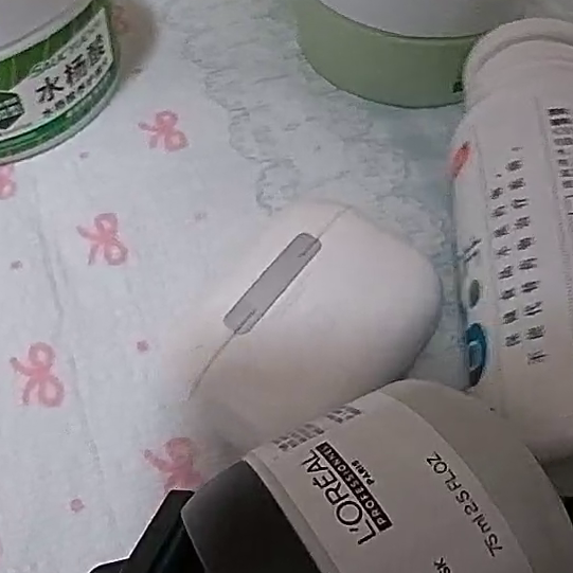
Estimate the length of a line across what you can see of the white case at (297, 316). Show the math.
Real span ≈ 5.8 cm
Edge pixels: (173, 378), (422, 254)
Span in pixels = √((422 - 173)² + (378 - 254)²) = 278 px
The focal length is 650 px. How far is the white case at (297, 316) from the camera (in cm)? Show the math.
Distance from the camera = focal length × real span / span in pixels = 650 × 5.8 / 278 = 13.6 cm
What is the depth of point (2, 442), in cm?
11.3
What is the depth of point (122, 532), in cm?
10.9
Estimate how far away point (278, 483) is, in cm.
8.5
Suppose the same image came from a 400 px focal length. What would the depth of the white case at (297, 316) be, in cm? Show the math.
Distance from the camera = focal length × real span / span in pixels = 400 × 5.8 / 278 = 8.3 cm
